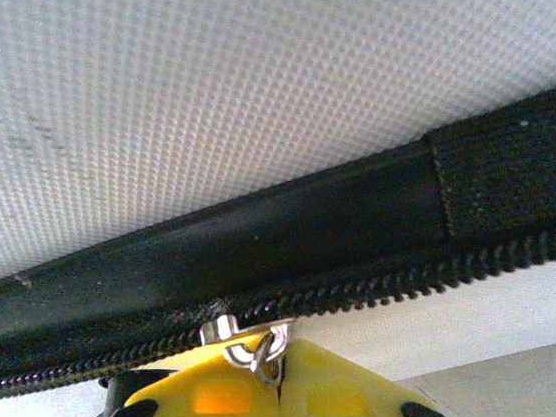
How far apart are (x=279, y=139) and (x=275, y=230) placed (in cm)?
1.7

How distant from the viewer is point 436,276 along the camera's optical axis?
0.227 feet

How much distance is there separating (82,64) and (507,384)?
16.7 cm

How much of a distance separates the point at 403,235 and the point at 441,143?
1.8cm

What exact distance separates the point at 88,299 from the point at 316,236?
4.8 cm

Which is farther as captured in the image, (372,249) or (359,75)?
(372,249)

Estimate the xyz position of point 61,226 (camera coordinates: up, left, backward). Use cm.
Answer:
(-0.3, 3.8, -6.8)

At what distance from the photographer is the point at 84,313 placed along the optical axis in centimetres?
8.1

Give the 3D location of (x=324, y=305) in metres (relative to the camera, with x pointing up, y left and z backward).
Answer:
(-0.017, -0.008, -0.070)

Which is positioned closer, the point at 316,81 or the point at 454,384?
the point at 316,81

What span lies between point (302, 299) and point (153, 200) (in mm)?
31

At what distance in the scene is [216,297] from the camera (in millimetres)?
77

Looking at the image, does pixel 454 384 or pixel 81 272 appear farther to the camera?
pixel 454 384

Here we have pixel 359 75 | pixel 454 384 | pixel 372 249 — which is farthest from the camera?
pixel 454 384

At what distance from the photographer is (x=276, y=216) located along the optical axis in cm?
6.4

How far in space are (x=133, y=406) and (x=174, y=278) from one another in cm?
2.2

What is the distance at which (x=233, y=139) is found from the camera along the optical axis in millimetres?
55

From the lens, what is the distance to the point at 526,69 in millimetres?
50

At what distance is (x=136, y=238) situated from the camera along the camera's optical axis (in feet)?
0.224

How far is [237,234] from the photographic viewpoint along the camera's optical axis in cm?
6.7

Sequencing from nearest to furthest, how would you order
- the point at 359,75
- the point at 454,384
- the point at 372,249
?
the point at 359,75
the point at 372,249
the point at 454,384

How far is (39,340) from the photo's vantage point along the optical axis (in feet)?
0.277

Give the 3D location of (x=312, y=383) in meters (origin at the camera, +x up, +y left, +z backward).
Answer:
(-0.031, -0.006, -0.069)
